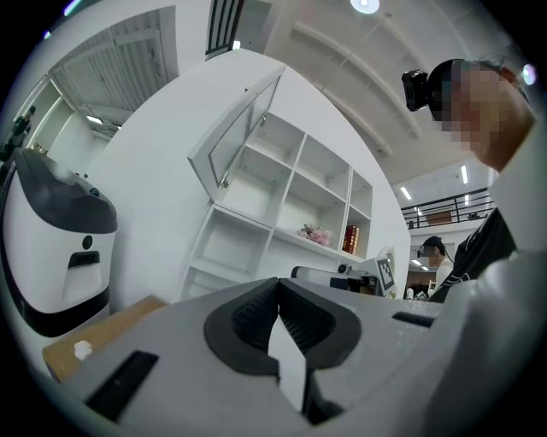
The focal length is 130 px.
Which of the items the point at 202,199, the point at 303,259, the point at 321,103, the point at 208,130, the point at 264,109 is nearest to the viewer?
the point at 208,130

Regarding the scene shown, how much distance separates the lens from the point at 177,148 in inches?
25.99

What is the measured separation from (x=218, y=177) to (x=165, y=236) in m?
0.509

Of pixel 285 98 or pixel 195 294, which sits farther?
pixel 285 98

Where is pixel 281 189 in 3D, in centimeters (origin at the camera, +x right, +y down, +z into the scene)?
(2.9, -14.2, 67.3)

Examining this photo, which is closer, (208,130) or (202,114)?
(208,130)

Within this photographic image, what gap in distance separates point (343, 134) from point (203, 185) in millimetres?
1655

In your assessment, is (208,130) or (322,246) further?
(322,246)

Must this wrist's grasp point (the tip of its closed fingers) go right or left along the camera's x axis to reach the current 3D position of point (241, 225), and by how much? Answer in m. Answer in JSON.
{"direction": "left", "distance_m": 0.205}

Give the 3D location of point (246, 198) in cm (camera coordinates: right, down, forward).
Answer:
(-17.9, -10.5, 76.5)

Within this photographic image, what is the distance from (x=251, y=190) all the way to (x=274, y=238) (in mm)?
331

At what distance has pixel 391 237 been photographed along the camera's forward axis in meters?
1.351

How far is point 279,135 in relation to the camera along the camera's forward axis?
2.631 feet

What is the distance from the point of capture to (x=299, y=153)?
2.203 feet

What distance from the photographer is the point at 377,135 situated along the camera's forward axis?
143.63 inches

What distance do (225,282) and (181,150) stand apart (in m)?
0.857

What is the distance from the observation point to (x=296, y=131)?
73.6 cm

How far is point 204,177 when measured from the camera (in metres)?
0.299

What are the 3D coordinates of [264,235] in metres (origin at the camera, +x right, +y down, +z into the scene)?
(-0.056, 0.093, 0.608)

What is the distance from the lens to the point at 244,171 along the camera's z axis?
78.1 centimetres

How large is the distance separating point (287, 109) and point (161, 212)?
52.60 inches

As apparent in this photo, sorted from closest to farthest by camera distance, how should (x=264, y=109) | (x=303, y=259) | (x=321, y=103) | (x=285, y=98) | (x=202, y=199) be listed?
1. (x=264, y=109)
2. (x=202, y=199)
3. (x=303, y=259)
4. (x=285, y=98)
5. (x=321, y=103)

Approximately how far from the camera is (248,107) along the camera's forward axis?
336mm

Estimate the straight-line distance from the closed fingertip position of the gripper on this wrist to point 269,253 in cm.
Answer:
68.0

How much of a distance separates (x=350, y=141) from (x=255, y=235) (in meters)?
1.579

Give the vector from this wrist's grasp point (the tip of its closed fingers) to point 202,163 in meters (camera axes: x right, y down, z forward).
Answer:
(-0.171, -0.169, 0.140)

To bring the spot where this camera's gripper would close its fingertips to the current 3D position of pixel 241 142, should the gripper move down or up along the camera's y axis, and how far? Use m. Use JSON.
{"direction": "up", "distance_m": 0.359}
